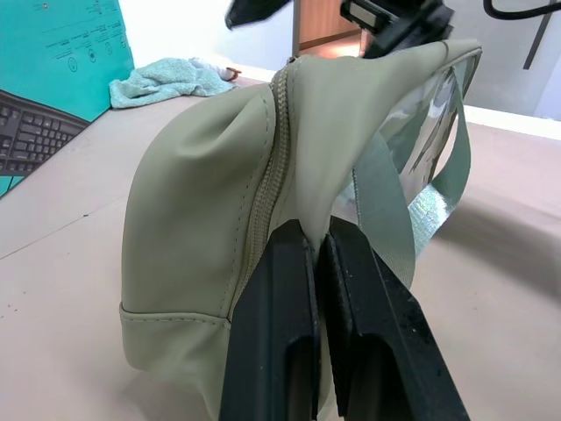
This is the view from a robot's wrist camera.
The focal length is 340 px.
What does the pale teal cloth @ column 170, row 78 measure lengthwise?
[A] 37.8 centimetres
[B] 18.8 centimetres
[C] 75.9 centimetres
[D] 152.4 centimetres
B

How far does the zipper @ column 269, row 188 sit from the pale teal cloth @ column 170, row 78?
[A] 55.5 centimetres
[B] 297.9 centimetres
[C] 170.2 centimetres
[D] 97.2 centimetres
A

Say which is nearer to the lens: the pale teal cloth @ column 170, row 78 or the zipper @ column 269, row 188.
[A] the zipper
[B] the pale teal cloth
A

